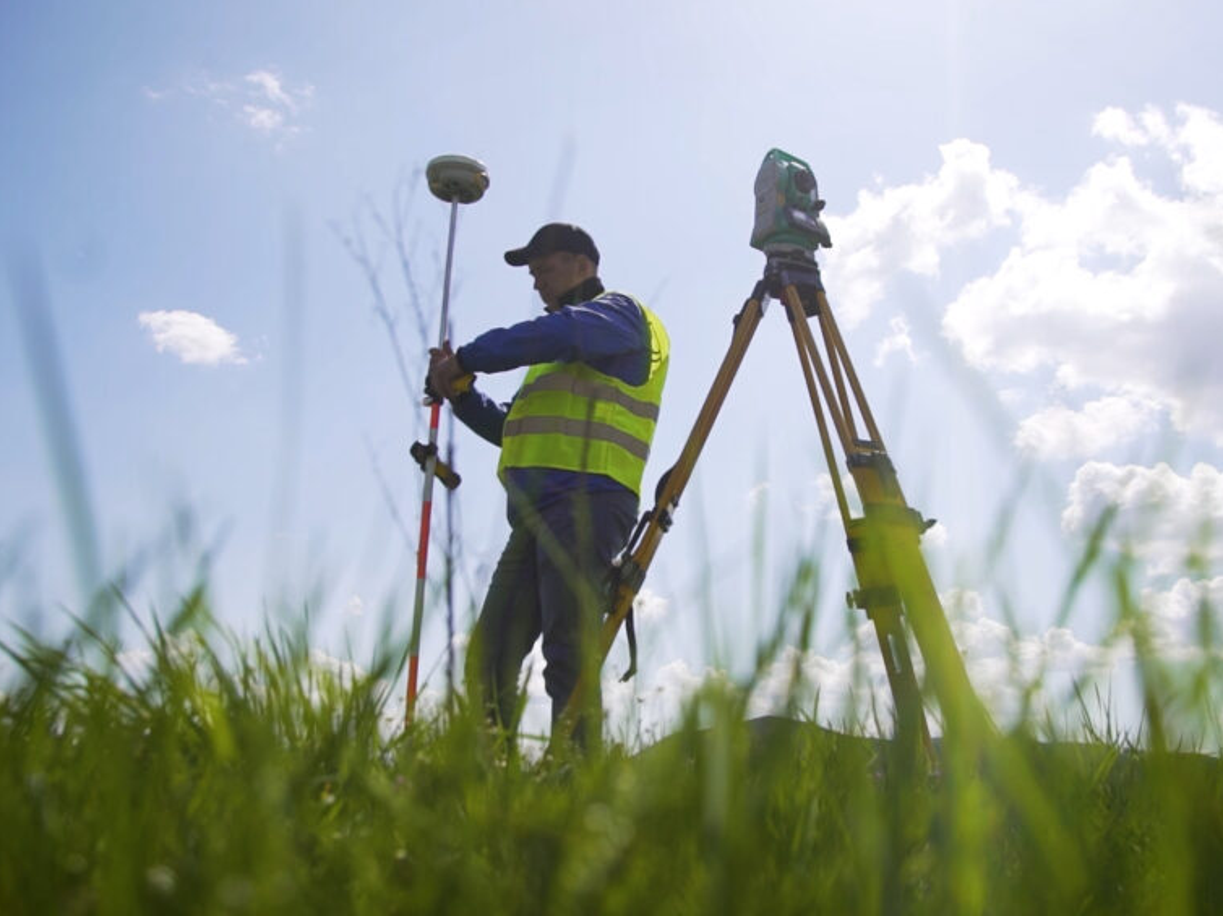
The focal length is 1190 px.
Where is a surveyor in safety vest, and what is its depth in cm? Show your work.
Position in the image: (558, 462)
Edge pixels: (510, 731), (579, 229)
Size in pixels = sqrt((579 - 510)^2 + (731 - 229)^2) = 507 px
True size: about 164.2 cm
Depth = focal length * true size / size in pixels = 1190 * 164.2 / 507 = 385.4 cm
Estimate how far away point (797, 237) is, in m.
3.71
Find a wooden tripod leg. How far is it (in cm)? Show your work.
Position in the image: (669, 501)
Edge pixels: (552, 736), (761, 286)
Size in pixels = sqrt((761 - 552)^2 + (736 - 286)^2) = 496 px
True size: about 144.6 cm
Depth = focal length * true size / size in pixels = 1190 * 144.6 / 496 = 346.9 cm
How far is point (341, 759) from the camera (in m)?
1.69
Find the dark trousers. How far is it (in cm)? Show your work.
Position in the image: (549, 600)
Edge pixels: (500, 727), (592, 495)
Size in pixels = sqrt((592 - 500)^2 + (727 - 495)^2) = 250 px
True size: about 76.7 cm
Depth = focal length * true size / size in pixels = 1190 * 76.7 / 250 = 365.1 cm
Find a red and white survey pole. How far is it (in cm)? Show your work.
Position in the image: (456, 193)
Edge pixels: (411, 722), (461, 159)
Size in pixels = sqrt((461 - 411)^2 + (722 - 159)^2) = 565 px
True size: about 199.0 cm
Depth = focal length * true size / size in pixels = 1190 * 199.0 / 565 = 419.1 cm
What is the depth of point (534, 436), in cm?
387.2
